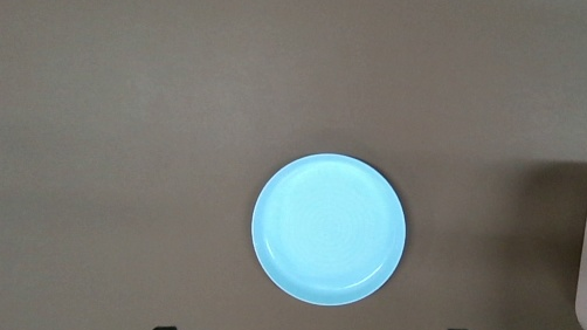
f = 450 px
Need depth of the blue plate near 327,227 from the camera. Answer in metres. Use a full sentence.
Judging by eye, the blue plate near 327,227 is 0.560 m from the camera.
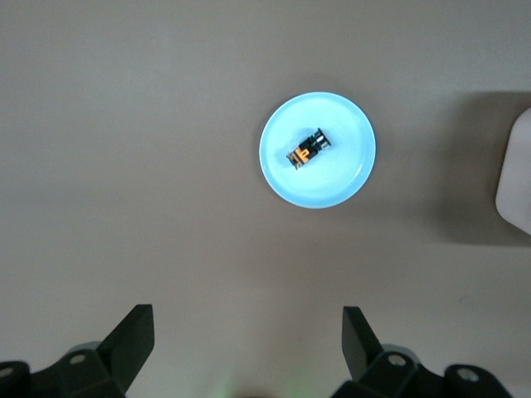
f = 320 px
Need depth of the blue plate near 333,176 from the camera. Answer in metres. Use a full sentence.
Judging by eye, the blue plate near 333,176 is 0.540 m from the camera.
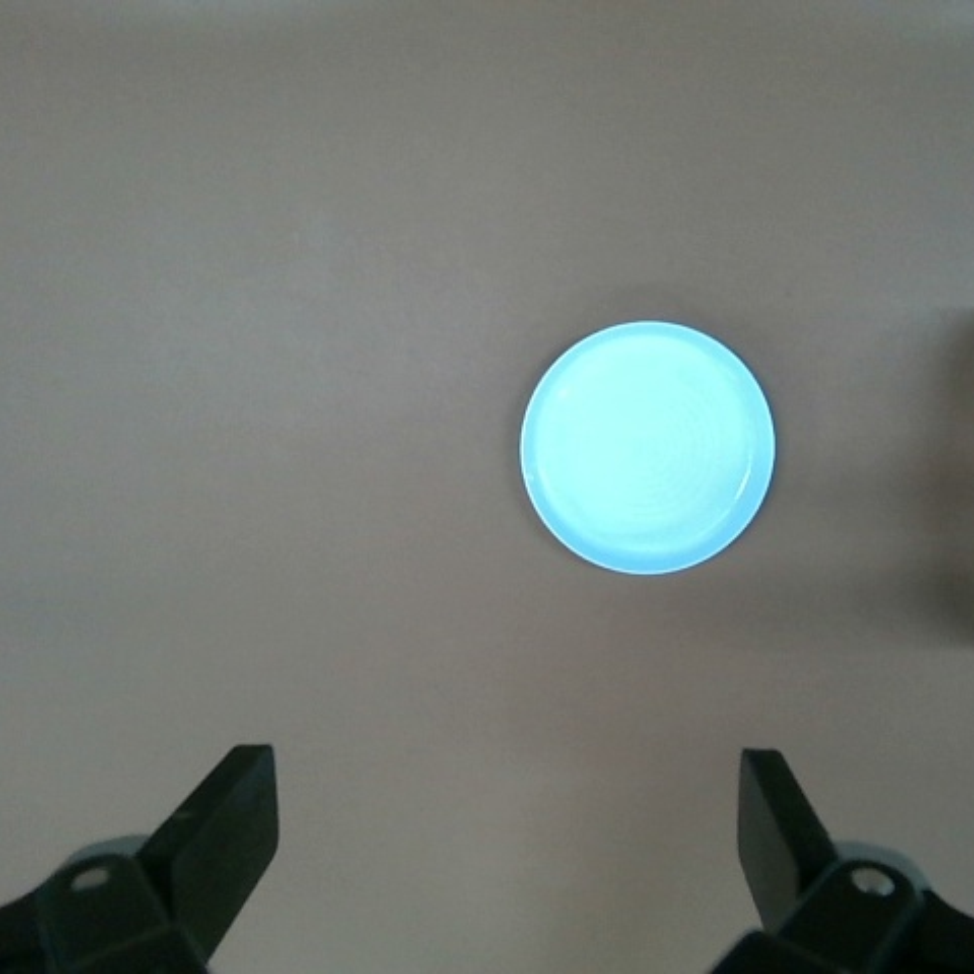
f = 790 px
Need depth of the blue plate near 646,447 from the camera. Answer in metres. Use a full sentence.
Judging by eye, the blue plate near 646,447 is 0.591 m from the camera.
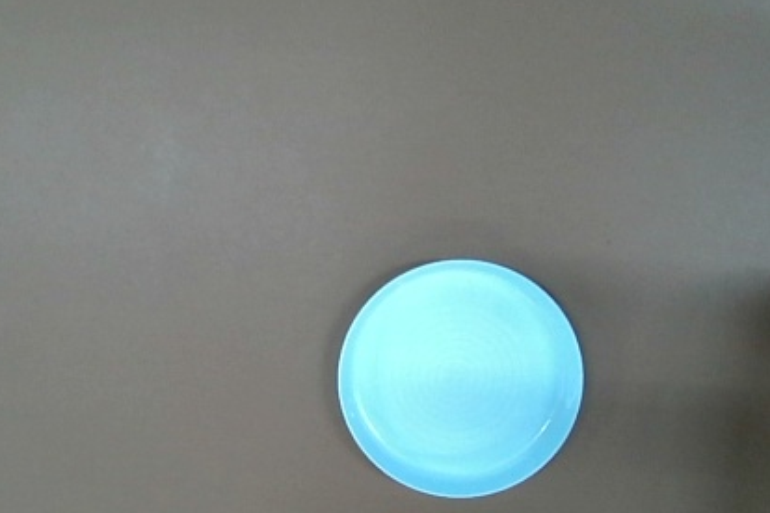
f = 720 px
Need depth of the blue plate near 458,370 from the camera. Answer in metres. Use a full sentence.
Judging by eye, the blue plate near 458,370 is 0.566 m from the camera.
